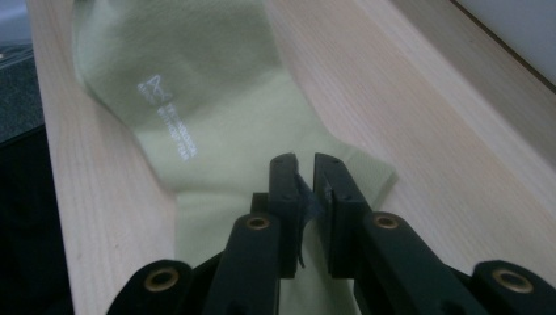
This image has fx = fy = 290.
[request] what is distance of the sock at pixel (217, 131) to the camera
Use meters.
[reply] It's roughly 0.127 m from the lens.
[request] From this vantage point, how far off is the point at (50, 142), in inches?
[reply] Roughly 5.8 in.
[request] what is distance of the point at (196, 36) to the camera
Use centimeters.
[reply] That's 12.7 cm.
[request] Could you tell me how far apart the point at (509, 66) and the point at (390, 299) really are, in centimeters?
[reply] Estimated: 16.3 cm.
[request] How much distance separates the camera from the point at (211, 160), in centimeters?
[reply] Close to 11.9 cm.
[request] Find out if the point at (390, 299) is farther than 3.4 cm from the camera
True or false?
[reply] True.
